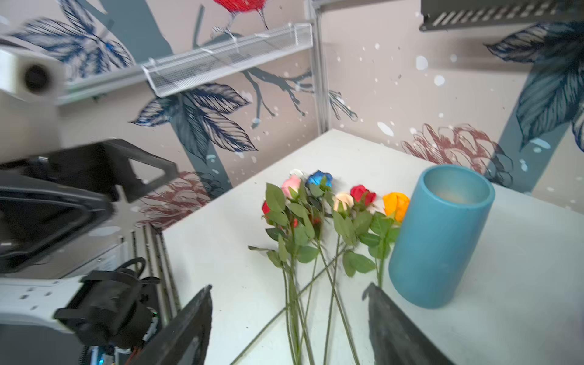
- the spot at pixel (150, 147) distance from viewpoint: 56.6 cm
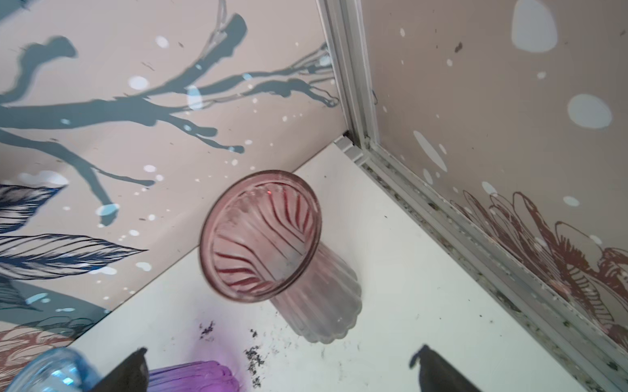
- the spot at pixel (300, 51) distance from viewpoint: 38.3 cm
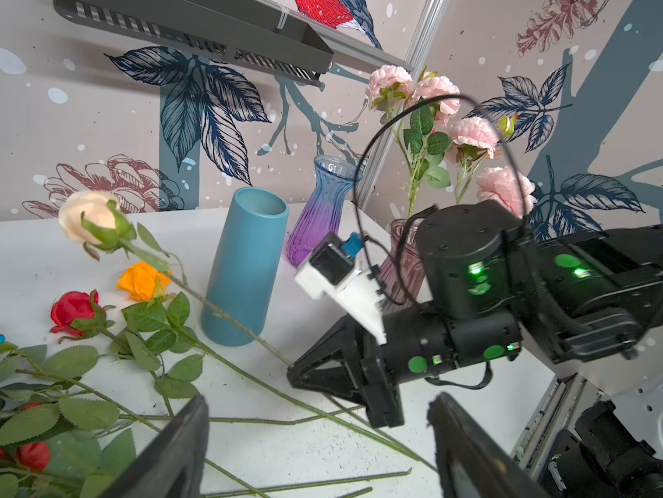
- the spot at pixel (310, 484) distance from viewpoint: 34.8 cm
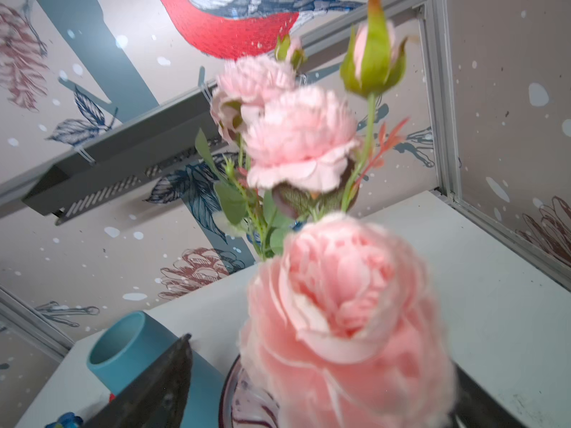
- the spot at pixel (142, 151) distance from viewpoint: 40.8 cm
